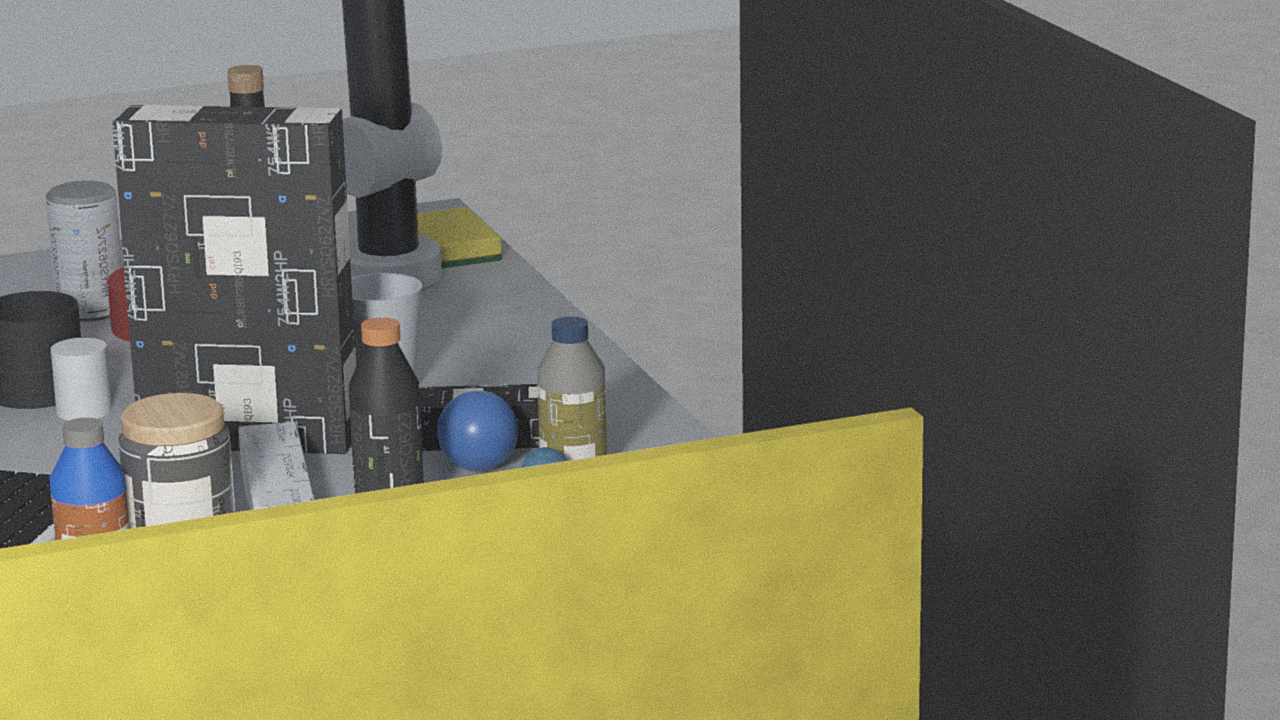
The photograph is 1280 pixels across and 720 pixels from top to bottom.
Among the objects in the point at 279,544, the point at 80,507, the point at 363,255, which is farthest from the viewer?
the point at 363,255

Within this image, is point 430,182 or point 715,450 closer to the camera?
point 715,450

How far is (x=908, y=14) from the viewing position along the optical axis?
2891 millimetres

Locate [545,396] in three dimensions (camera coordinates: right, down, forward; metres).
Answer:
(-0.077, 0.030, 2.487)

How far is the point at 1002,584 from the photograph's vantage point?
286.7 cm

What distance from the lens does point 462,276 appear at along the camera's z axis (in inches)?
118.19

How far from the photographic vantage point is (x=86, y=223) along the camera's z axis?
2.861 meters

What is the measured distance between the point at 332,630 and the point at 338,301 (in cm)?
49.2

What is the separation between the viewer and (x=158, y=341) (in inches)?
100.57

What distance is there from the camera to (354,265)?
294.6 cm

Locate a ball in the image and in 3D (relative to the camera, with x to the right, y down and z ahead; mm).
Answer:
[477, 430], at (-132, 57, 2490)

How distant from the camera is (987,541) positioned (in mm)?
2886

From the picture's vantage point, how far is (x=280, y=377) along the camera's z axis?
2551mm

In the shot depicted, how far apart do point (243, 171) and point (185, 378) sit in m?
0.193

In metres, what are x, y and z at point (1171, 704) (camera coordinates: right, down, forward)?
(0.449, 0.291, 2.580)

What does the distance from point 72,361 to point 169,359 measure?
12.2cm

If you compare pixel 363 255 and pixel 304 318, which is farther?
pixel 363 255

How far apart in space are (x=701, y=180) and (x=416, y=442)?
3998mm

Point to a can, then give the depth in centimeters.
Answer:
(84,243), 286.7 centimeters
